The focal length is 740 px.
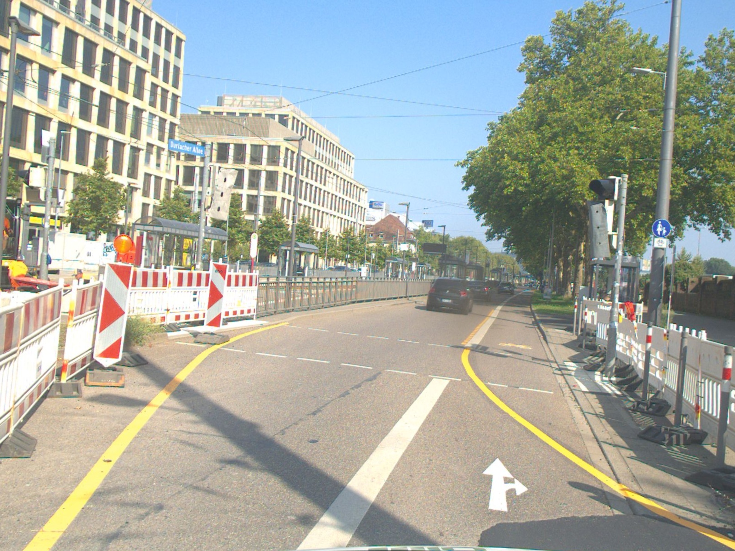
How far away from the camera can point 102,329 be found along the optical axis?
8.33 m

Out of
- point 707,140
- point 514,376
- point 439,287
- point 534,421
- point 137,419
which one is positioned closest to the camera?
point 137,419

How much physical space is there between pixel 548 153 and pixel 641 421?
1430 inches

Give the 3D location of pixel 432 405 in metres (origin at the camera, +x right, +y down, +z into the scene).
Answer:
(0.69, 1.31, 7.86)

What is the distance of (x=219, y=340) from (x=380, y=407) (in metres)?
4.90

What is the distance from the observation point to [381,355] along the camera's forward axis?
38.2 ft

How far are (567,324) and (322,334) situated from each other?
12122mm

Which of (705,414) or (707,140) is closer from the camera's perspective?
(705,414)

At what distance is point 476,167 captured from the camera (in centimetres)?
4465

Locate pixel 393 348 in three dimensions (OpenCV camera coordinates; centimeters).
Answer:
(45, 120, 1283)

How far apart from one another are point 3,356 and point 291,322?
10.9 metres

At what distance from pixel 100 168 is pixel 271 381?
53.3 metres

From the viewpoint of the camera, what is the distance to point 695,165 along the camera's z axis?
43.6 m

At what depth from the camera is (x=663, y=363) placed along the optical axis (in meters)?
10.5

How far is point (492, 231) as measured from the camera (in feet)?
243

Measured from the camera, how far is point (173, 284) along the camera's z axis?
522 inches

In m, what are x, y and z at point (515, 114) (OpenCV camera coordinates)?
(8.35, -8.70, 41.62)

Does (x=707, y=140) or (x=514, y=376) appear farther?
(x=707, y=140)

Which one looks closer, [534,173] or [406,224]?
[406,224]

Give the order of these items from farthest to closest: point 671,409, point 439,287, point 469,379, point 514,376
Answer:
point 439,287, point 514,376, point 469,379, point 671,409

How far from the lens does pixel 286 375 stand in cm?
893

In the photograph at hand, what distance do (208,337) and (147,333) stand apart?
40.6 inches

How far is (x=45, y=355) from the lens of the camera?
650 centimetres
